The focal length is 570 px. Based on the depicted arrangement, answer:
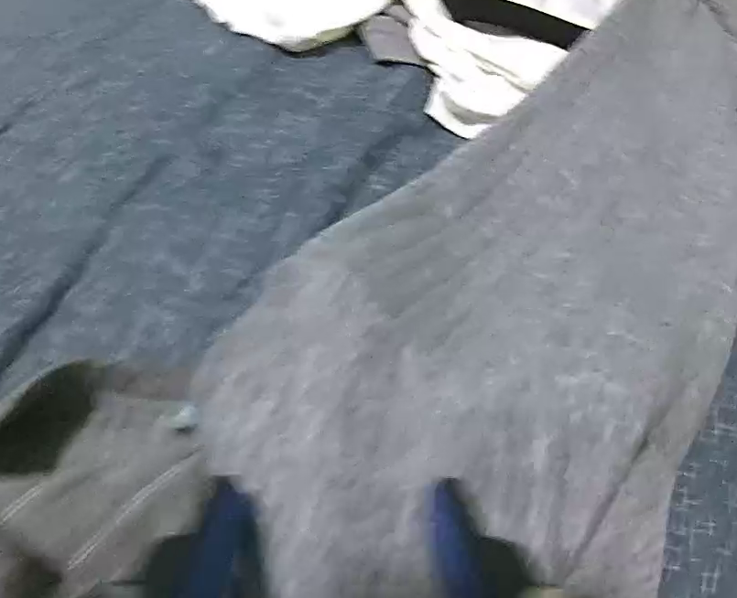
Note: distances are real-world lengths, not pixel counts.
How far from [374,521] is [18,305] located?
20.4 centimetres

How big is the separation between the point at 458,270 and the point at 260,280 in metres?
0.10

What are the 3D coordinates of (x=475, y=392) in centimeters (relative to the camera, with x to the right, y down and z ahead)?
(3.3, 2.9, 17.1)

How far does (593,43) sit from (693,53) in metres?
0.11

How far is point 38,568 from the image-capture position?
12.0 centimetres

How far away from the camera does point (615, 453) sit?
0.549 feet

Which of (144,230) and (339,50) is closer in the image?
(144,230)

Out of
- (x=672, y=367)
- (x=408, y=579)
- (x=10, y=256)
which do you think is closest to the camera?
(x=408, y=579)

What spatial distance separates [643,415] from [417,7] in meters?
0.32

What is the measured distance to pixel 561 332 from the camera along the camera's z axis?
193 millimetres

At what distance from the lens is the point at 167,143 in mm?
306

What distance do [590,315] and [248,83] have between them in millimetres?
261

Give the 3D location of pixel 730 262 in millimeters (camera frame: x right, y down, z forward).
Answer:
(185, -23, 246)

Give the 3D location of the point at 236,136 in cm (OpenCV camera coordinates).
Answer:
(-7.5, -9.5, 31.2)

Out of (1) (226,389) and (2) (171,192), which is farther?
(2) (171,192)

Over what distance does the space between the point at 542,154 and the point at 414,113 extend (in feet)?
0.35

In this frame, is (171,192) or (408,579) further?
(171,192)

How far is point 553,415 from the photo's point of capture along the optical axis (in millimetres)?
172

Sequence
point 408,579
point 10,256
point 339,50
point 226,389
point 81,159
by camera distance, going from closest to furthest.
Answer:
point 408,579, point 226,389, point 10,256, point 81,159, point 339,50

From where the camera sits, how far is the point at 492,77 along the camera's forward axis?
330 millimetres

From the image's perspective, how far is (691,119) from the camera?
0.31 meters

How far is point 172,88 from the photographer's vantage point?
0.34 meters

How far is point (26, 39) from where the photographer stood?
382mm
